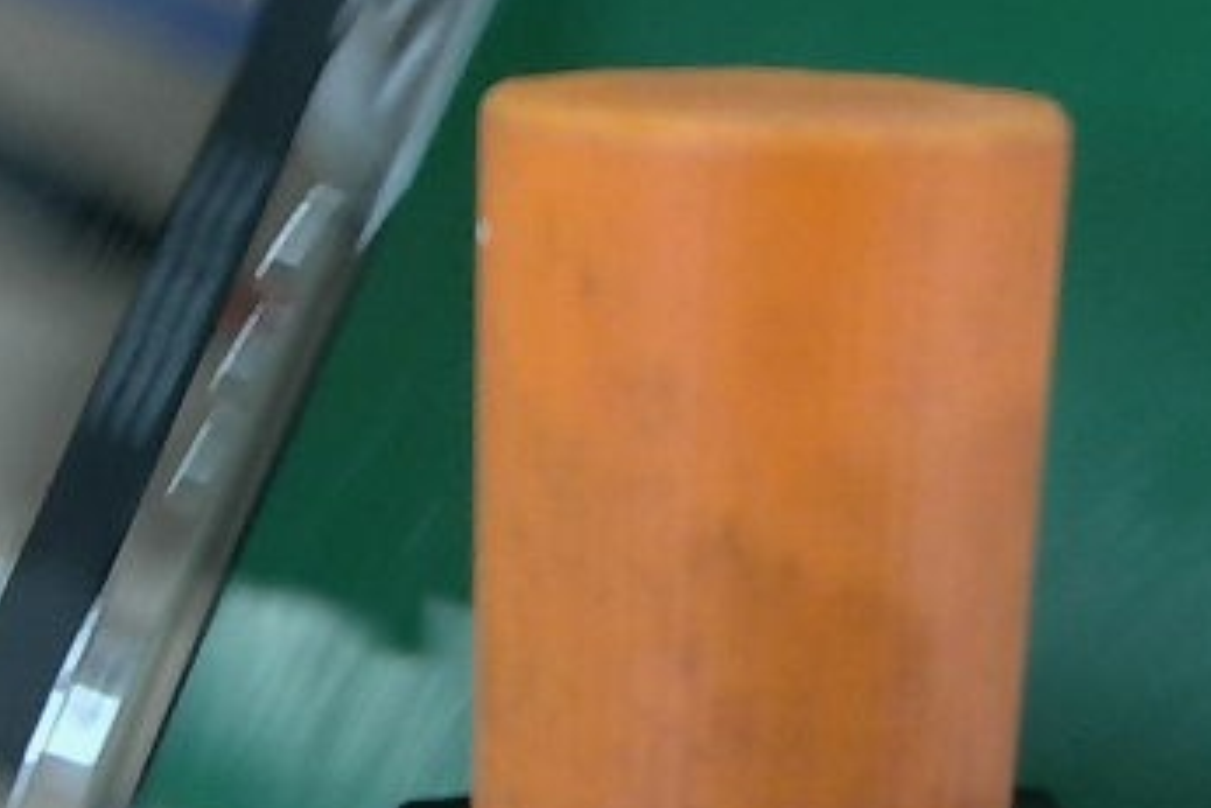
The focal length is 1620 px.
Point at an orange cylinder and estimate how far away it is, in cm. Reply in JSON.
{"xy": [761, 582], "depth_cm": 11.7}
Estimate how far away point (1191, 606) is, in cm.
21.7
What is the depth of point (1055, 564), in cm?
21.5
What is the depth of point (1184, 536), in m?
0.22
